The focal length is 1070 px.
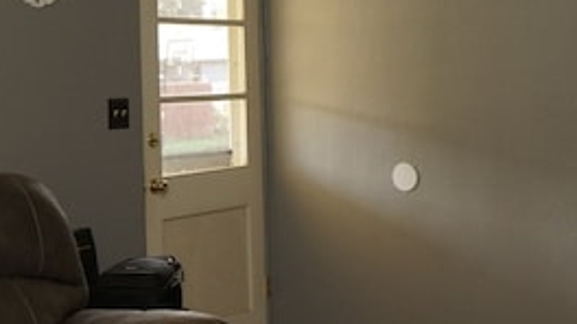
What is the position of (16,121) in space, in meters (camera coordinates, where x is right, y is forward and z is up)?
(-1.04, 4.20, 0.16)

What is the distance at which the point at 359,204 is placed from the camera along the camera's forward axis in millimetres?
5207

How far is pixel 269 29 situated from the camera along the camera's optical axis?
17.8ft

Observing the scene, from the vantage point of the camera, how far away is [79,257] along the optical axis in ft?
12.6

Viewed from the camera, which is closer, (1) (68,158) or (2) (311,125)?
(1) (68,158)

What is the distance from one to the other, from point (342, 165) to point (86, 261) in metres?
1.52

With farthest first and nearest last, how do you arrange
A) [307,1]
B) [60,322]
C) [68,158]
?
[307,1] > [68,158] > [60,322]

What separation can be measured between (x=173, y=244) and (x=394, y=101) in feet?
4.02

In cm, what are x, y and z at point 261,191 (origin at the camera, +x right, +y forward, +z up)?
(-14, 546, -15)

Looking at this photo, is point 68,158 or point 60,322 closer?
point 60,322

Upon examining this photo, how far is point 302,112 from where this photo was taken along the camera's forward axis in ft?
17.6

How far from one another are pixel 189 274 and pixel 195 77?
925mm

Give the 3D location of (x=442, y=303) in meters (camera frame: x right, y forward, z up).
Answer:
(0.72, 4.98, -0.66)

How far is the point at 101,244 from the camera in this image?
4.61 meters

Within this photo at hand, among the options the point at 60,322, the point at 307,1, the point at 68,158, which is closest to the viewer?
the point at 60,322

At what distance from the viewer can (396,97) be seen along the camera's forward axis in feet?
16.6

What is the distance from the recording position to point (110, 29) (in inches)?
181

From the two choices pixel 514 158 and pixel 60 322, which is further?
pixel 514 158

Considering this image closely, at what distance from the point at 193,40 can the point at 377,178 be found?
3.59 feet

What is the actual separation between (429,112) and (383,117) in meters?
0.25

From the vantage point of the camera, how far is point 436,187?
195 inches

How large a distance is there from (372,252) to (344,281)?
0.22m

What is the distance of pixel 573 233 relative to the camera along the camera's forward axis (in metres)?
4.59
